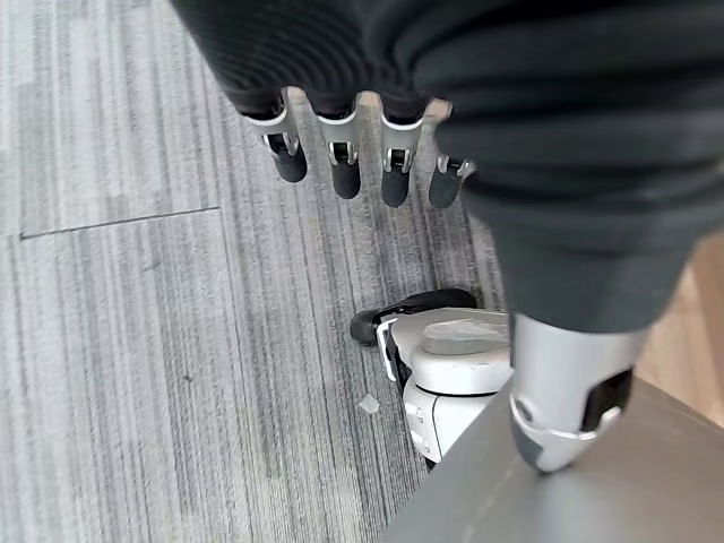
(1) Camera distance of the spot at 145,408 (inches)?
Solution: 20.9 in.
(2) Could you estimate how far the spot at 163,85 is from the camera (inches)?
Solution: 22.2 in.
(3) Camera-to-spot at 333,483 range (inches)?
Solution: 20.2 in.
